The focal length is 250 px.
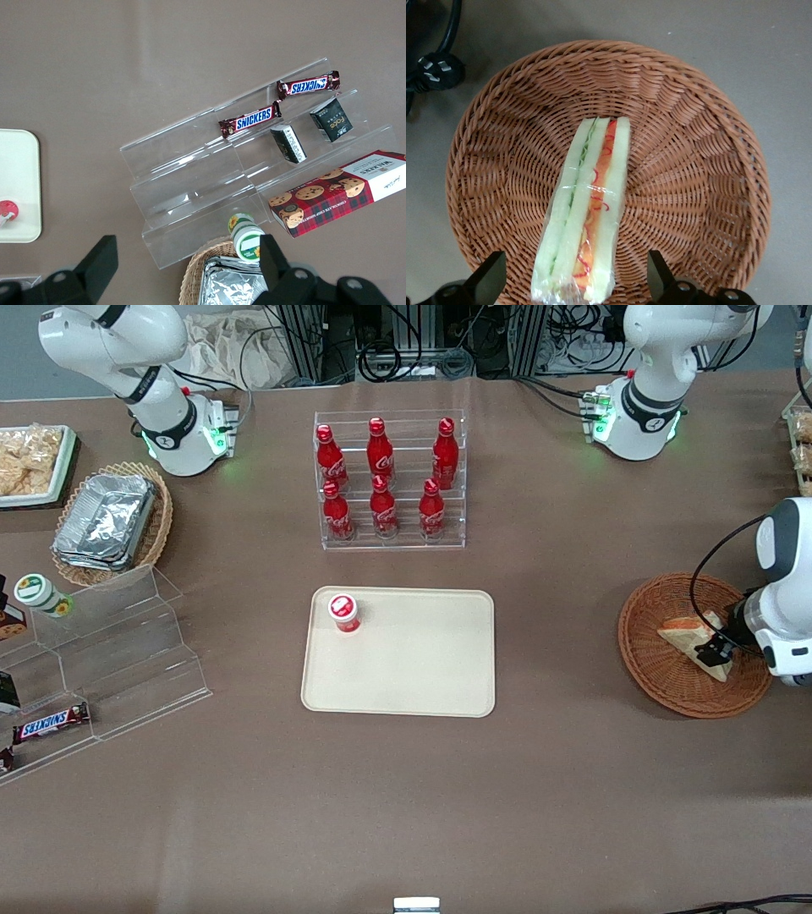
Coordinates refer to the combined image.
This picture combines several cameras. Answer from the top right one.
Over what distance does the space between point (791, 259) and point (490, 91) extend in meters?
0.34

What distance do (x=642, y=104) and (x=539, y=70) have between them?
0.10 m

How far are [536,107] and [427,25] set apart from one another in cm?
15.2

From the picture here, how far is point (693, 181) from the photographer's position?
0.792 ft

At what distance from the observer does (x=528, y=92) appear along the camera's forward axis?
0.22m

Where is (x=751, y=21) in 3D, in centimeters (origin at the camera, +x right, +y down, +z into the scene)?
(12.7, -12.1, 22.1)

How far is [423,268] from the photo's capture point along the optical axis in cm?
33.0

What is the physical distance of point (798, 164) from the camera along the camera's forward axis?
239mm

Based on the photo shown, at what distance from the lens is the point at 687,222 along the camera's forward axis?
0.25 meters

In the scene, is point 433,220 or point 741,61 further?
point 433,220

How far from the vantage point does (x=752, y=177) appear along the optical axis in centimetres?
19.1

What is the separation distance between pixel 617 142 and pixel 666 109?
0.06m

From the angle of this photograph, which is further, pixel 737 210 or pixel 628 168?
pixel 628 168

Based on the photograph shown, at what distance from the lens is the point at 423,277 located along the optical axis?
13.10 inches

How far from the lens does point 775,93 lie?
23.0cm

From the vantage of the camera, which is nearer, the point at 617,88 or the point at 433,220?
the point at 617,88

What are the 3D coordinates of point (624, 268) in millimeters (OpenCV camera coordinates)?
(15, 126, 273)
